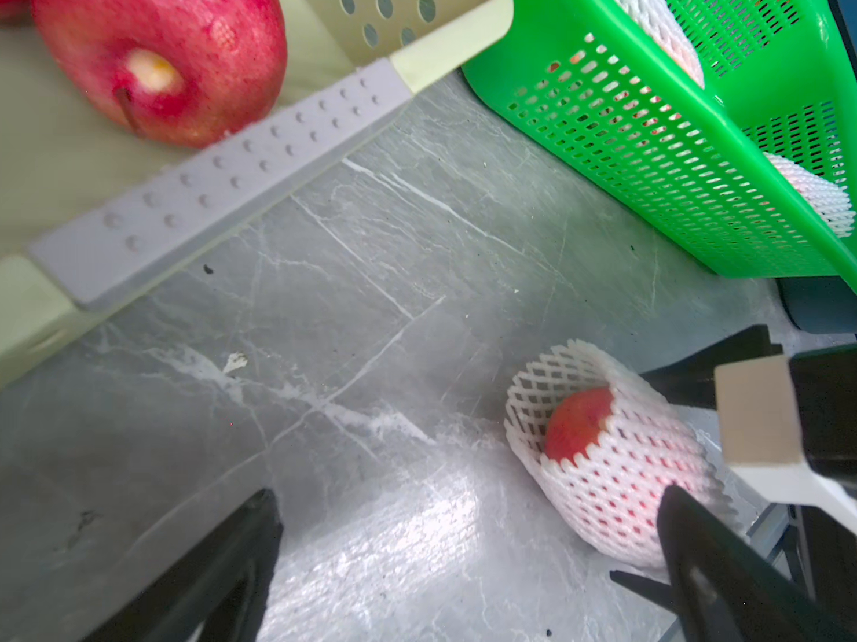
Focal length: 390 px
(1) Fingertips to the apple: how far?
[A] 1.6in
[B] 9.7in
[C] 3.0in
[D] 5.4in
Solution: [C]
